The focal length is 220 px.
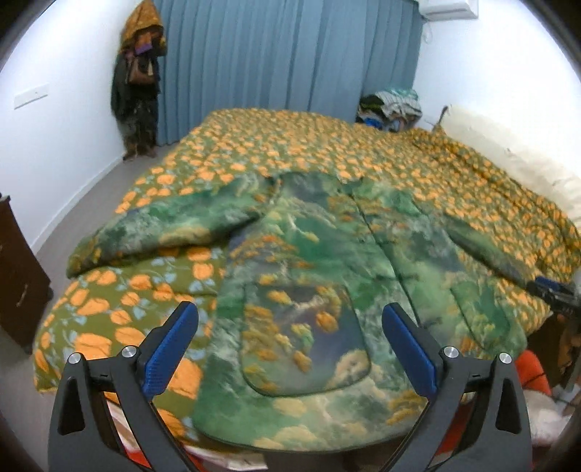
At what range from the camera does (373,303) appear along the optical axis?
0.922 feet

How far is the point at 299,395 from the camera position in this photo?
0.182 metres

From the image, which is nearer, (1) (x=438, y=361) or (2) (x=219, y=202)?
(1) (x=438, y=361)

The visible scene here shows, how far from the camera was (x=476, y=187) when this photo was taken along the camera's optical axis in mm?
931

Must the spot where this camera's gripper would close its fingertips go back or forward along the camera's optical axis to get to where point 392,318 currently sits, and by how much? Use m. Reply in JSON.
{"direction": "back", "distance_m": 0.035}

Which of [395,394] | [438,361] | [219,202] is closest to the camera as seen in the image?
[438,361]

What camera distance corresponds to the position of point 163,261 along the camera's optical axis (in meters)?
0.339

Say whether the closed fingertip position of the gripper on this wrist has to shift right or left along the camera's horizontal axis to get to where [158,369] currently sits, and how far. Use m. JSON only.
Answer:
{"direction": "left", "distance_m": 0.048}

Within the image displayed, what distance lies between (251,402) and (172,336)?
145 millimetres

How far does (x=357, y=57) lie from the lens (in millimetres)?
1795

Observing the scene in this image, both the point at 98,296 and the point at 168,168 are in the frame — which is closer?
the point at 98,296

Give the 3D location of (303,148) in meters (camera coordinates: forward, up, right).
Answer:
(0.884, 0.386, 0.063)

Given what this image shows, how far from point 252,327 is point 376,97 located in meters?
2.798

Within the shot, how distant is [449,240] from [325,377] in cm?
44.3

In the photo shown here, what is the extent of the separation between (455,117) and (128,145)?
3273mm

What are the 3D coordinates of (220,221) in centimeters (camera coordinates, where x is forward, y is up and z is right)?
(37.6, 3.3, -11.7)

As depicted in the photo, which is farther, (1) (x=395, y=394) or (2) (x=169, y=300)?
(2) (x=169, y=300)

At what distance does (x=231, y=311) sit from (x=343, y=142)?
108.5cm

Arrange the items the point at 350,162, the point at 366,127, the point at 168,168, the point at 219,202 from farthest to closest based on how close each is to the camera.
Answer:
the point at 366,127 → the point at 350,162 → the point at 168,168 → the point at 219,202

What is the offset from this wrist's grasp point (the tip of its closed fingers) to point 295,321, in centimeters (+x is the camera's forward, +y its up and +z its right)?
(12.0, -6.0, 0.9)

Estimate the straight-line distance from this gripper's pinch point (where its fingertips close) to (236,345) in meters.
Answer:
0.127

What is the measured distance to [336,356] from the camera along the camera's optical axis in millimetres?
218

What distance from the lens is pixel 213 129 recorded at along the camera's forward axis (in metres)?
0.929

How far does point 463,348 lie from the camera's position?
0.744 ft

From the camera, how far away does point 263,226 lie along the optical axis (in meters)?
0.399

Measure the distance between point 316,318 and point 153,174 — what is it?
57.7cm

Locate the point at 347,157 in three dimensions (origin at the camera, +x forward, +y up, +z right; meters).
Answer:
(0.873, 0.349, 0.249)
